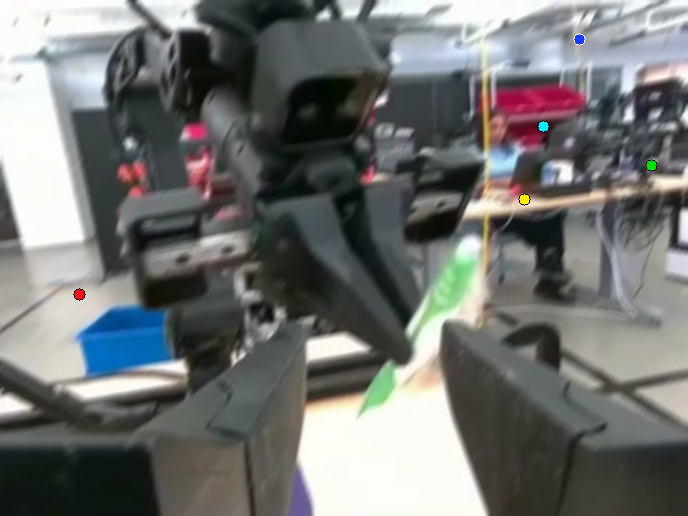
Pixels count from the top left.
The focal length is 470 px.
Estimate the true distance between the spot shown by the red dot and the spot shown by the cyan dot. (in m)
4.7 m or so.
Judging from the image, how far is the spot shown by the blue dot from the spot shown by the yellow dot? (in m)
Around 3.6 m.
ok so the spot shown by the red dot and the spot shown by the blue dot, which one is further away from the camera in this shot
Probably the spot shown by the blue dot.
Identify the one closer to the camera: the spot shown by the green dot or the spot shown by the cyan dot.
That would be the spot shown by the green dot.
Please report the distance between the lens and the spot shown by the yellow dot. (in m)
About 2.4 m.
